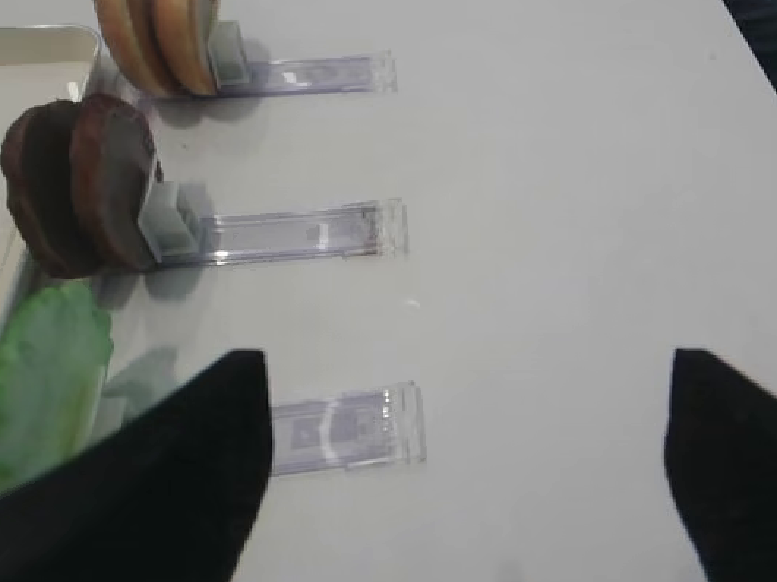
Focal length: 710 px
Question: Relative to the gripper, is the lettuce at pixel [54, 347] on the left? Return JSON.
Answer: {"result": true}

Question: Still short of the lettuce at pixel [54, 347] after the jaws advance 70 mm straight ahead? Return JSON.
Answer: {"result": true}

